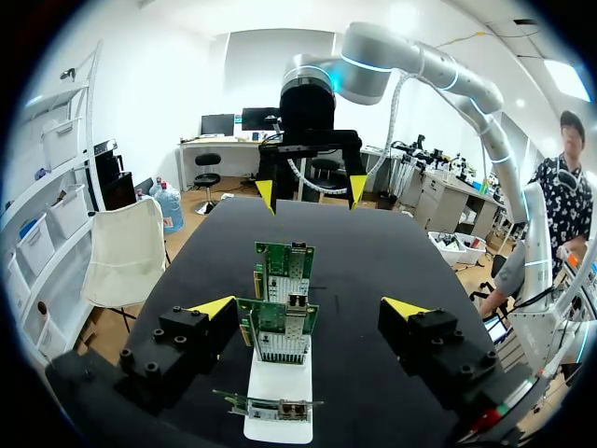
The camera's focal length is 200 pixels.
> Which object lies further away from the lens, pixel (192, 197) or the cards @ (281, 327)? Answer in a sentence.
Pixel (192, 197) lies farther out.
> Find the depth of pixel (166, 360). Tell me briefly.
About 4.1 cm.
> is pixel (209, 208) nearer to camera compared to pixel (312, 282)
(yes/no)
no
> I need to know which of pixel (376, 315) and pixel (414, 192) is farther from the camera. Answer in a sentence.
Pixel (414, 192) is further away.
